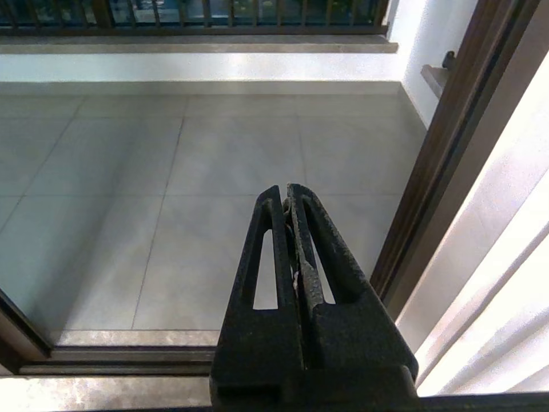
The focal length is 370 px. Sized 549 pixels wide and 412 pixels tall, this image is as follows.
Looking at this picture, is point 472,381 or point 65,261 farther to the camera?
point 65,261

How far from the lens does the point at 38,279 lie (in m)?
1.212

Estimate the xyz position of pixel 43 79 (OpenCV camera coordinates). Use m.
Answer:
(-1.303, -0.710, 1.989)

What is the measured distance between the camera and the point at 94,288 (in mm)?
1201

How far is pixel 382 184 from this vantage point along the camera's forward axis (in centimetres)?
159.2

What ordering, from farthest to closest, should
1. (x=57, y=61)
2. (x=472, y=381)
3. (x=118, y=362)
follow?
(x=57, y=61) > (x=118, y=362) > (x=472, y=381)

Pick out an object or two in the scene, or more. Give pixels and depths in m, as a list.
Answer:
- floor track (130, 357): 1.025 m

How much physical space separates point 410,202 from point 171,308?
0.836 meters

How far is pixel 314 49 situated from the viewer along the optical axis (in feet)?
6.345

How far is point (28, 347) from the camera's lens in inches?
38.03

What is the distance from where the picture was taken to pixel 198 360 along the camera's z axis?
102.2 centimetres

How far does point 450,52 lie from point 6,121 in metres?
2.185

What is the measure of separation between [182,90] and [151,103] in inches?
7.75

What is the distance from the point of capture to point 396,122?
190.5 cm

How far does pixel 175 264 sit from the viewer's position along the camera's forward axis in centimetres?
127.8

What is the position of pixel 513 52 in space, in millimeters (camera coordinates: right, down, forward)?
(242, -155, 383)

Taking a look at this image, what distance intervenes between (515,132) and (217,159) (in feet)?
4.457

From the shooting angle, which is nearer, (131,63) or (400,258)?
(400,258)
